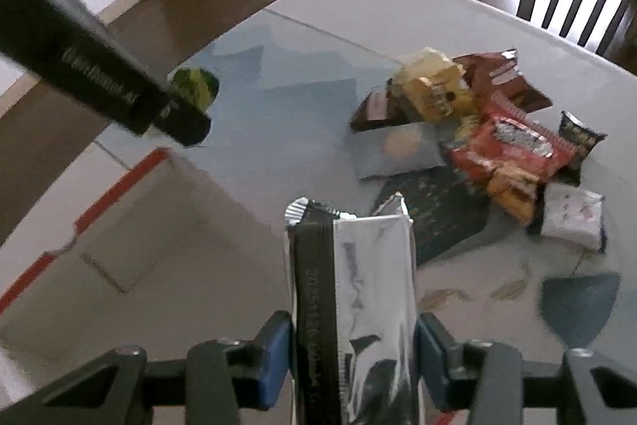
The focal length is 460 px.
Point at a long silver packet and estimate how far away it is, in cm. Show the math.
Location: (350, 267)
Endpoints: (295, 325), (415, 321)
Apparent size = √((415 - 295)² + (325 - 321)²) = 120 px
True size ≈ 3.6 cm
Distance = focal length × true size / apparent size = 460 × 3.6 / 120 = 13.8 cm
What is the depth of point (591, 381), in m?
0.07
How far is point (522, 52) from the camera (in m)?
0.54
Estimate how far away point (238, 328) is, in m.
0.36
